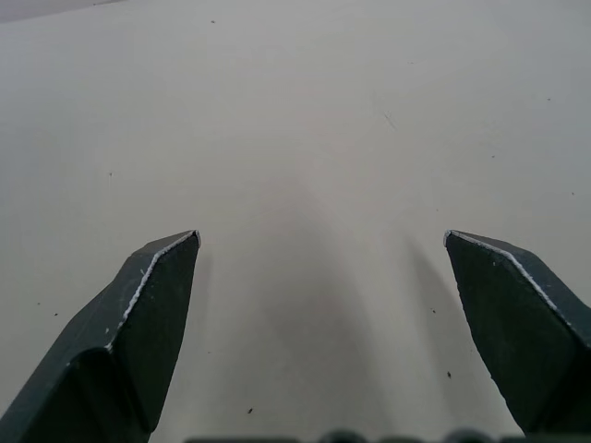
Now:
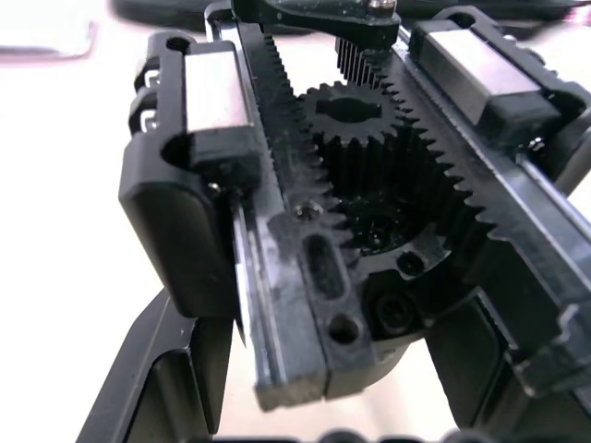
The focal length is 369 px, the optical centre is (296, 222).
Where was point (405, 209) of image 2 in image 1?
out of view
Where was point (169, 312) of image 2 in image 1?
on the gripper
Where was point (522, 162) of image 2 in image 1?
out of view
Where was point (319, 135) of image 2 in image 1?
out of view
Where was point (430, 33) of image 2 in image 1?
out of view
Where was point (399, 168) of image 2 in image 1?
out of view
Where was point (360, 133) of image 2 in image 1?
out of view
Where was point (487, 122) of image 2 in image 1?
out of view
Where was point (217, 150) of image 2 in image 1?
out of view
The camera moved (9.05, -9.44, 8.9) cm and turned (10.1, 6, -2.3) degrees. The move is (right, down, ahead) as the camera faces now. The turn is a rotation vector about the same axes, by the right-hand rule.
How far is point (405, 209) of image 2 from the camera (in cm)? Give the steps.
Match in image 1: out of view, so can't triangulate
Estimated depth ~ 6.6 cm
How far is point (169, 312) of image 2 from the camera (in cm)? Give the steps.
Match in image 1: it moves with the camera, so can't triangulate
Estimated depth ~ 6.8 cm
